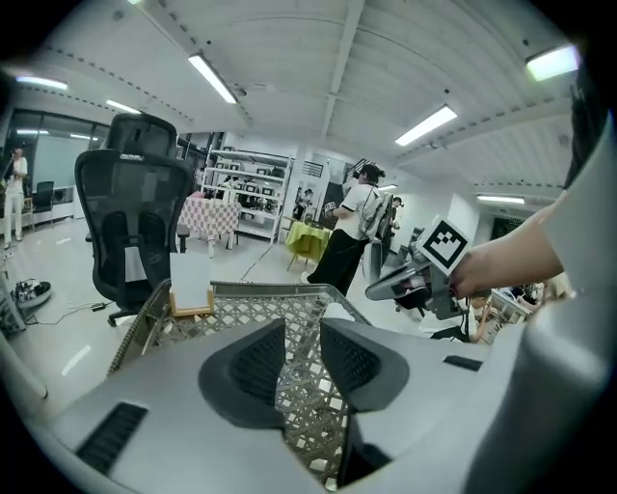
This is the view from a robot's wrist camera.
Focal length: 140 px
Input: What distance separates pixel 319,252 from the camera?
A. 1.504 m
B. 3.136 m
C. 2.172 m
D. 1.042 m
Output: C
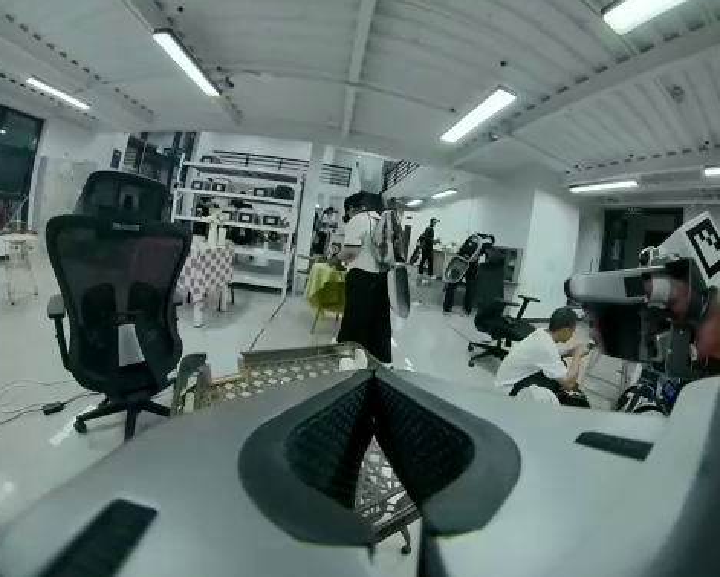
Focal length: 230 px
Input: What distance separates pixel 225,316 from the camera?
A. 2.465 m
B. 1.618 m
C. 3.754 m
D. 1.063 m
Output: A
